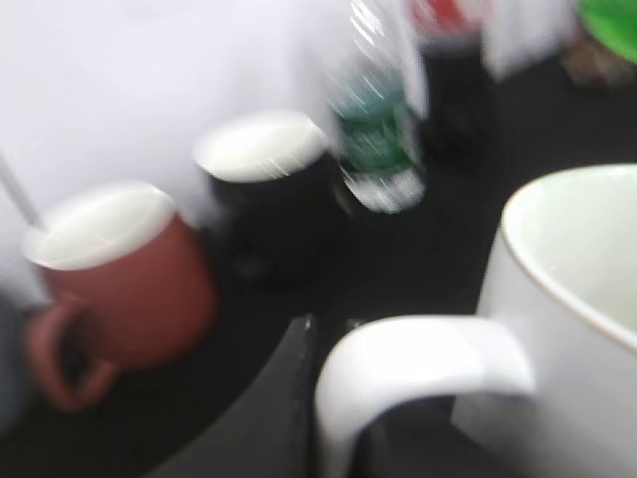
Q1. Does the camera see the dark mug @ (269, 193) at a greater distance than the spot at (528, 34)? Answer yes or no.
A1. no

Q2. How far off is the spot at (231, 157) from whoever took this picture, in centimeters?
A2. 29.1 cm

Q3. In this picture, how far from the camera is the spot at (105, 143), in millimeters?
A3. 319 mm

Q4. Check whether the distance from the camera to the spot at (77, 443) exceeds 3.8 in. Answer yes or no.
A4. yes

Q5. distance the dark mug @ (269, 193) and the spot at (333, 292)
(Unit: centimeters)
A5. 6.5 cm

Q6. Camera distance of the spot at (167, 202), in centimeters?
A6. 25.1 cm

